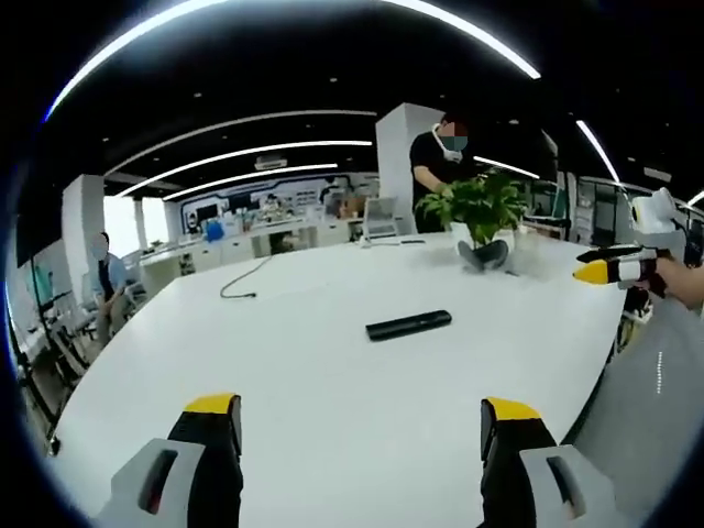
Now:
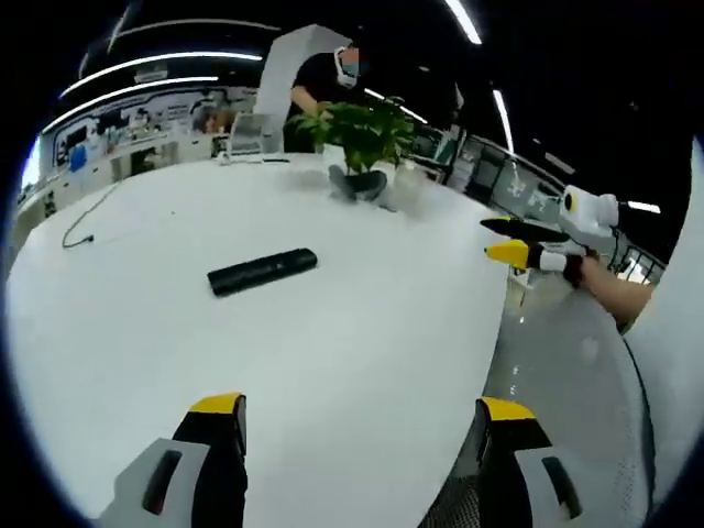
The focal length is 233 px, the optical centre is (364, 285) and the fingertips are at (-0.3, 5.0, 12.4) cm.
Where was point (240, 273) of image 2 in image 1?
[391, 326]
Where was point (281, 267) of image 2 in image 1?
[423, 323]
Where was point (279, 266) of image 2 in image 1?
[422, 322]
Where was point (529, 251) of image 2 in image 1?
[607, 265]
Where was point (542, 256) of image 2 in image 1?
[620, 268]
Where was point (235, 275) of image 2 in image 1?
[388, 327]
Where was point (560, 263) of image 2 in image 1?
[635, 270]
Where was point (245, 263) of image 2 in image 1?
[396, 320]
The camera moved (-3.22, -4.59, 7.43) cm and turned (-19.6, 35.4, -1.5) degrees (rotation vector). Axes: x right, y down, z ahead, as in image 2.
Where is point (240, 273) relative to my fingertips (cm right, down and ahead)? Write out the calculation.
In image 1: (391, 326)
Lens distortion: too large to triangulate
Estimated depth ≈ 25.3 cm
Right of the camera ≈ -15.0 cm
Down from the camera ≈ -1.5 cm
Offset = (right, down, depth) - fingertips = (-15.0, -1.5, 25.3) - (-0.3, 5.0, 12.4) = (-14.7, -6.5, 12.9) cm
Between the fingers? no
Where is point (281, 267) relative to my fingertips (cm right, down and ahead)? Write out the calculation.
In image 1: (423, 323)
Lens distortion: too large to triangulate
Estimated depth ≈ 28.5 cm
Right of the camera ≈ -10.6 cm
Down from the camera ≈ -2.3 cm
Offset = (right, down, depth) - fingertips = (-10.6, -2.3, 28.5) - (-0.3, 5.0, 12.4) = (-10.3, -7.3, 16.1) cm
Between the fingers? no
